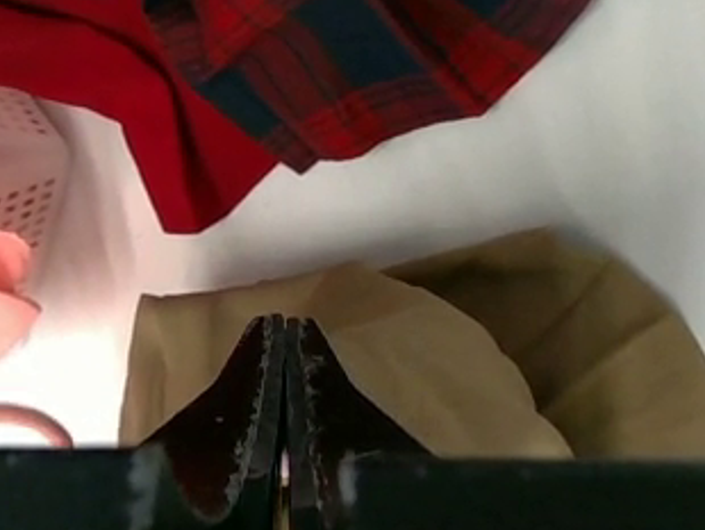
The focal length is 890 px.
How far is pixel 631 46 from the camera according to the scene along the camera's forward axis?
0.290 metres

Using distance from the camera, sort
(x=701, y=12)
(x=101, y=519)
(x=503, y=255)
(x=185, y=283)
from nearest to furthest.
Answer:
(x=101, y=519), (x=701, y=12), (x=503, y=255), (x=185, y=283)

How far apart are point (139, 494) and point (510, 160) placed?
0.996ft

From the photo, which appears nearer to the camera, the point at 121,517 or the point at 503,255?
the point at 121,517

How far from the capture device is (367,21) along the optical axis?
1.028 feet

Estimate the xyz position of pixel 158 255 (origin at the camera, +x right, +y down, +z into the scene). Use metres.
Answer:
(-0.112, -0.006, 0.506)

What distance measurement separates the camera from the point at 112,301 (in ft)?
1.808

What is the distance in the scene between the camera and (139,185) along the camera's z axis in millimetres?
504

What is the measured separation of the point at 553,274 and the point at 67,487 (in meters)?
0.299

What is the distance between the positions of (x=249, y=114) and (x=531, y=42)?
0.138 meters

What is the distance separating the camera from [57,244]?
581 mm

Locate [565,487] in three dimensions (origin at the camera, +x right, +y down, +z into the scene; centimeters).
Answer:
(0.9, 1.0, 4.1)

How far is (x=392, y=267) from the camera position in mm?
376

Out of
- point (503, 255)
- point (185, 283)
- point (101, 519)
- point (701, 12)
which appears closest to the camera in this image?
point (101, 519)

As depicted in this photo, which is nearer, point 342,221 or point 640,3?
point 640,3

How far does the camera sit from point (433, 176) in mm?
357

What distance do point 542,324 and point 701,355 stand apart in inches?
2.29

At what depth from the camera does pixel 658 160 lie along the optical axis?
29.2 cm

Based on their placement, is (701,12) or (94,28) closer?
(701,12)

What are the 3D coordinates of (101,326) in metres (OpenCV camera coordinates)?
(-0.162, 0.039, 0.566)

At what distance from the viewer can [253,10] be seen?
1.082ft

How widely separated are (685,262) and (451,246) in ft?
0.309

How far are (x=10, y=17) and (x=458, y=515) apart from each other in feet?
1.226
